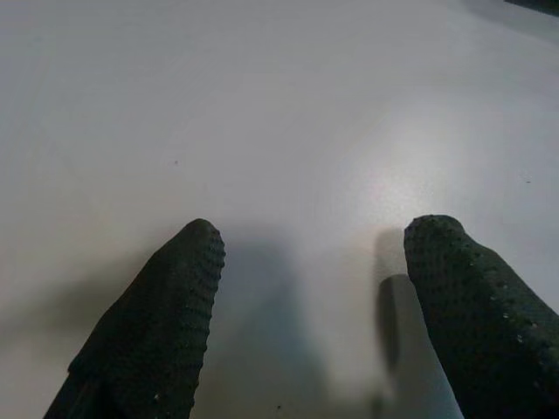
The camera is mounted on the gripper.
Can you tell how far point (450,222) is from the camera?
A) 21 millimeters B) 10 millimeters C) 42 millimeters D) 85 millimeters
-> D
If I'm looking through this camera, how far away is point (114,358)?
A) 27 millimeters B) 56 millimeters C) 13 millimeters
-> B
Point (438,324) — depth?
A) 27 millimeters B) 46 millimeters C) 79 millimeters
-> C
